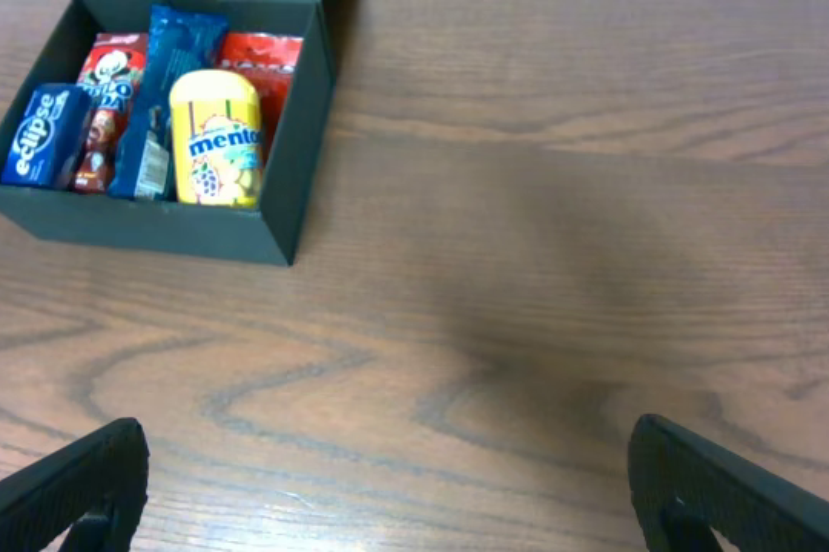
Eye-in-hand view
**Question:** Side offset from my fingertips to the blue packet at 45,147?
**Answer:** Left by 22.3 cm

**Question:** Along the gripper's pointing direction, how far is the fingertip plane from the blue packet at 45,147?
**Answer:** About 25.7 cm

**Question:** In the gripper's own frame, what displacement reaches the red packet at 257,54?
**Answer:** Left by 9.8 cm / up by 6.6 cm / forward by 34.7 cm

